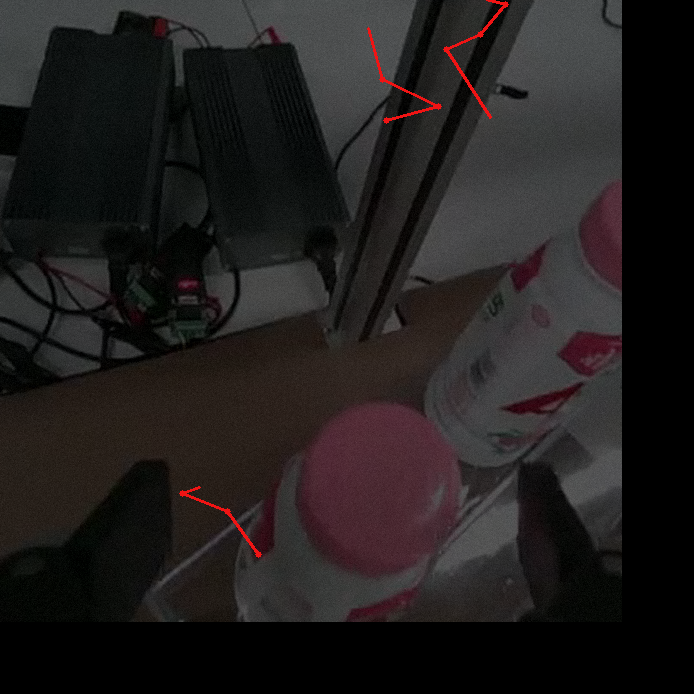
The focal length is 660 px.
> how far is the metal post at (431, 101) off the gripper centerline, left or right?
About 31 millimeters to the right, I think.
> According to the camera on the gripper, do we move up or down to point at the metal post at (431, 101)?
Direction: up.
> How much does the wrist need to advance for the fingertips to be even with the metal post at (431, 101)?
Around 214 millimeters forward.
